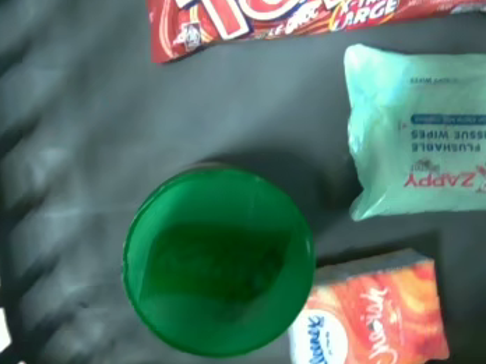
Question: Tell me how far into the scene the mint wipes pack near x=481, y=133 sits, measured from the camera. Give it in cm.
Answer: 21.0cm

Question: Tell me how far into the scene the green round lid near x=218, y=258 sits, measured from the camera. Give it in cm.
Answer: 15.6cm

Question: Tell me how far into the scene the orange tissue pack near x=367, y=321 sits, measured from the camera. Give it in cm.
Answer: 21.8cm

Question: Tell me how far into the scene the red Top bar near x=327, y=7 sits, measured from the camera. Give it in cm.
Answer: 21.1cm

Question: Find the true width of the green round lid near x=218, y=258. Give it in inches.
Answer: 2.6in

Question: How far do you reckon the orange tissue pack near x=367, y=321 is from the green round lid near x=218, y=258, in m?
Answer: 0.103m

